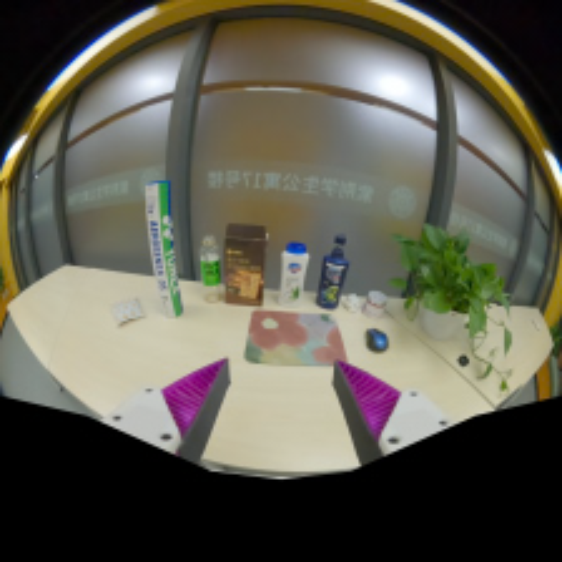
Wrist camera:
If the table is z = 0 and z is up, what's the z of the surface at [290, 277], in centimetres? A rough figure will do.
Around 11 centimeters

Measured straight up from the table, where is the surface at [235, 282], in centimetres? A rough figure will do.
Around 9 centimeters

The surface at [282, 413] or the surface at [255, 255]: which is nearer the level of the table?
The surface at [282, 413]

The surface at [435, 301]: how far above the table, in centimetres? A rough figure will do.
Around 18 centimeters

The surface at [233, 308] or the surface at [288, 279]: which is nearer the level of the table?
The surface at [233, 308]

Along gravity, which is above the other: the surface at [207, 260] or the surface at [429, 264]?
The surface at [429, 264]

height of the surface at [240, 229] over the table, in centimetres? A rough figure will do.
Around 25 centimeters

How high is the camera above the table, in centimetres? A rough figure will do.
Around 42 centimeters

